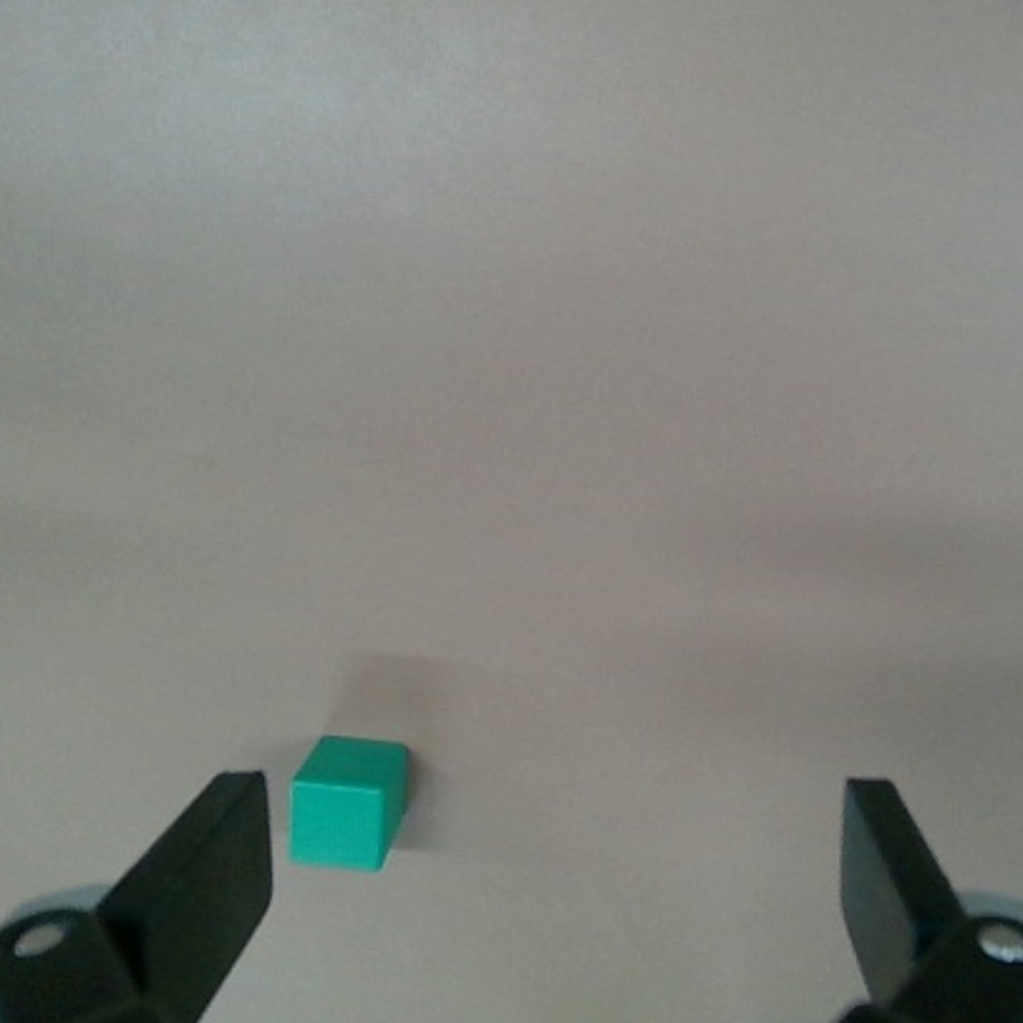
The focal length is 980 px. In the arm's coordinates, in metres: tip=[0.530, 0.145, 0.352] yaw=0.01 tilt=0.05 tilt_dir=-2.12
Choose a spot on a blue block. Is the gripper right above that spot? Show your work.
Blue block: at (348, 794)
Where the gripper would land: (622, 453)
Error right in the image: about -0.146 m
Error up in the image: about -0.173 m
Image right, in the arm's axes = (cos(yaw), sin(yaw)) = (cos(0.01), sin(0.01)) = (1.000, 0.010)
Image up, in the arm's axes = (-sin(yaw), cos(yaw)) = (-0.010, 1.000)
Move = error right * image right + error up * image up = -0.146 * (1.000, 0.010) + (-0.173) * (-0.010, 1.000) = (-0.144, -0.174) m
New position = tip + move = (0.530, 0.145) + (-0.144, -0.174) = (0.386, -0.029) m
Length of the move = sqrt((-0.144)^2 + (-0.174)^2) = 0.226 m
Lined up (within 0.02 m)? 0.226 >= 0.02, so no
